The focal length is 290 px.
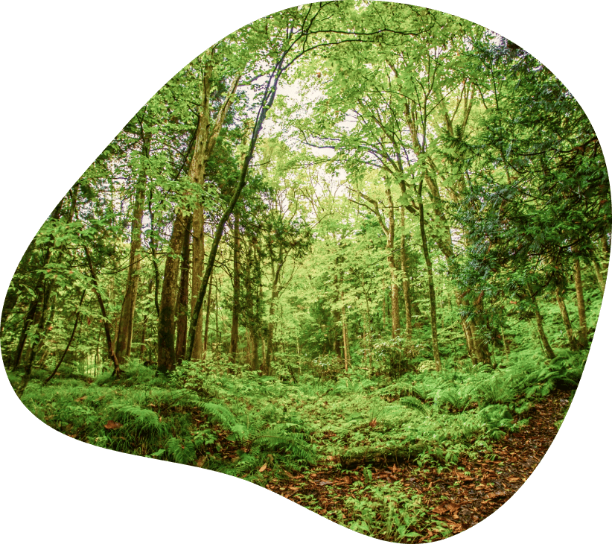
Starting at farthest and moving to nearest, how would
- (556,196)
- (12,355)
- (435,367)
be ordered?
1. (435,367)
2. (12,355)
3. (556,196)

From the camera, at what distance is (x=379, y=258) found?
3.59 metres

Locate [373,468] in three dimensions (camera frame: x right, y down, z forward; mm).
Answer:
(520, 1514, 2213)

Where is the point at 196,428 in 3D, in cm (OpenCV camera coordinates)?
(-85, 121, 222)

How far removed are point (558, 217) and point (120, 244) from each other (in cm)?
306

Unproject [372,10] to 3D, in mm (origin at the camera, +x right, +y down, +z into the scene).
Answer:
(522, -2049, 2244)

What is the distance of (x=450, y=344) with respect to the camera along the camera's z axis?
3.03 meters

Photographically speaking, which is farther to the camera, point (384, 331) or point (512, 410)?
point (384, 331)

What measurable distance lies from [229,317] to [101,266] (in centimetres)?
128

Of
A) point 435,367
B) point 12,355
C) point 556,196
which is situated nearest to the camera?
point 556,196

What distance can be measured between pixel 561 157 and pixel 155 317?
316cm

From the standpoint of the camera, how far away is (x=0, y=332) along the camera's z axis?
6.93 feet

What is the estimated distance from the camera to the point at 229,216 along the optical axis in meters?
2.61

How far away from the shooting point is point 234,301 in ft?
9.78

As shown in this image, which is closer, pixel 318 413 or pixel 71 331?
pixel 71 331

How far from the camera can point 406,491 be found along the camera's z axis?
196 centimetres

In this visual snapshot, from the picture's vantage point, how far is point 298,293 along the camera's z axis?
291cm

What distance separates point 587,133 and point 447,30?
132 centimetres

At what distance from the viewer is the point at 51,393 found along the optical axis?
6.97 ft

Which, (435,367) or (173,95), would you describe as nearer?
(173,95)

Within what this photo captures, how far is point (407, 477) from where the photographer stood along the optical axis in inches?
82.7

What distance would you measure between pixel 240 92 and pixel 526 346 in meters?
2.96

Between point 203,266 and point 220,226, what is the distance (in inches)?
15.3
